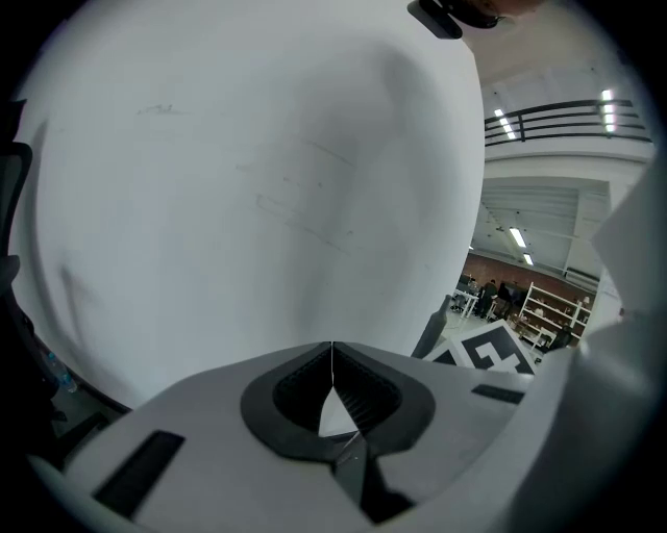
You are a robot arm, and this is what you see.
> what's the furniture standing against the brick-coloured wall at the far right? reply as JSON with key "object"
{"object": "white shelving unit"}
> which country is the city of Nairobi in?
Kenya
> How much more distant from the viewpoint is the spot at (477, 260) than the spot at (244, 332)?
My estimate is 4.993 metres.
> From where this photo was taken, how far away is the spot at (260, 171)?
That's 0.206 metres.
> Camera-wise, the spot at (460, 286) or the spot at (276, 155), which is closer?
the spot at (276, 155)
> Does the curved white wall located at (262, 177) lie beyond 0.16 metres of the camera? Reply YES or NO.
YES
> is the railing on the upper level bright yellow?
no, it's black
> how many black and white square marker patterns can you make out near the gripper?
I can make out one, to the right of the gripper.
